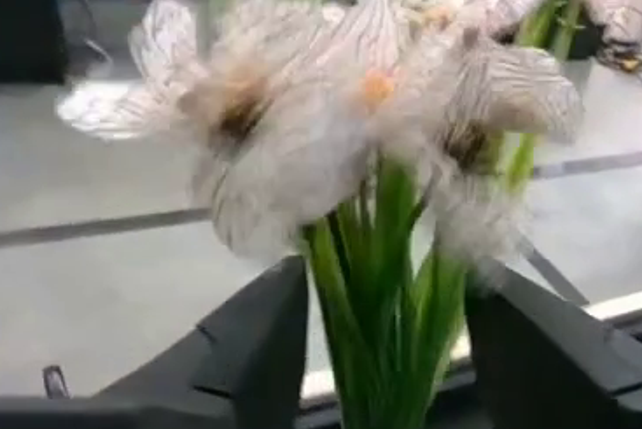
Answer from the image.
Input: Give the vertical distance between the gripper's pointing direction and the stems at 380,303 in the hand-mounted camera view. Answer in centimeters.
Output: Nudge it 0.2 cm down.
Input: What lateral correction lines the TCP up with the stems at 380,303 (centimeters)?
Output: Just about 0.3 cm left.
